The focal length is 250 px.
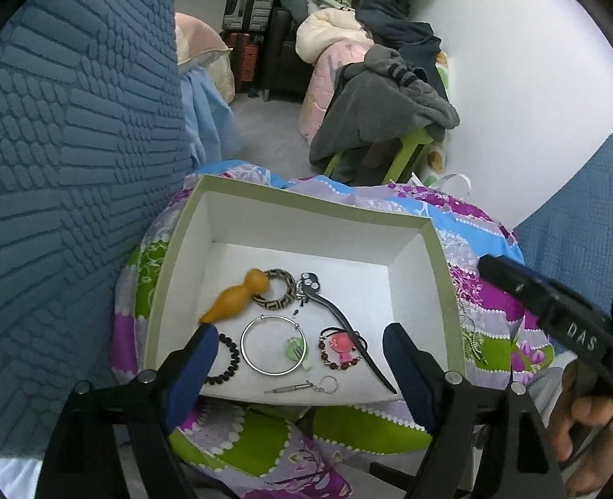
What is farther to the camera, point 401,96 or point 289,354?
point 401,96

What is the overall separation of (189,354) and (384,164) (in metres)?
1.172

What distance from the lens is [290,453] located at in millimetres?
151

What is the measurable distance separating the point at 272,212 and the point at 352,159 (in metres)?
0.742

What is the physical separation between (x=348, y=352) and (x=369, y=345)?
0.029 meters

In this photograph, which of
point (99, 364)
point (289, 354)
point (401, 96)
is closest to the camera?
point (99, 364)

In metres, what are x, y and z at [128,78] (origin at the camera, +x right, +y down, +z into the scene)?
(-0.130, -0.129, 0.117)

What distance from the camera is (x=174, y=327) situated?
0.173 m

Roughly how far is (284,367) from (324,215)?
15.6 cm

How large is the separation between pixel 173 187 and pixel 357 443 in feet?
1.148

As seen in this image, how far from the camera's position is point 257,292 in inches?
9.81

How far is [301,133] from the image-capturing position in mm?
1184

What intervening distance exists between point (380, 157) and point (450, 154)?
337mm

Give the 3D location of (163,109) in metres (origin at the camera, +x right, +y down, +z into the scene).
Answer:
(-0.138, -0.139, 0.189)

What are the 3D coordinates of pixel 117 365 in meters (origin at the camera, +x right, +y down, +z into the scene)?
(-0.145, 0.087, 0.137)

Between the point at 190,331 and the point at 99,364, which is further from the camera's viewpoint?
the point at 190,331

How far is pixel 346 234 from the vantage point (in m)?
0.267

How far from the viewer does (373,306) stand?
0.294 meters

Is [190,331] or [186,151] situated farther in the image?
[186,151]

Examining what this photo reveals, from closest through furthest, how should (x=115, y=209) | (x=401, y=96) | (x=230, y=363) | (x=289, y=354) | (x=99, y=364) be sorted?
(x=99, y=364), (x=115, y=209), (x=230, y=363), (x=289, y=354), (x=401, y=96)

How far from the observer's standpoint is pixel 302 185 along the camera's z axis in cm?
36.3

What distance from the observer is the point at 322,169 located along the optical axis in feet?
3.493

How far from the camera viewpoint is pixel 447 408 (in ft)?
0.185
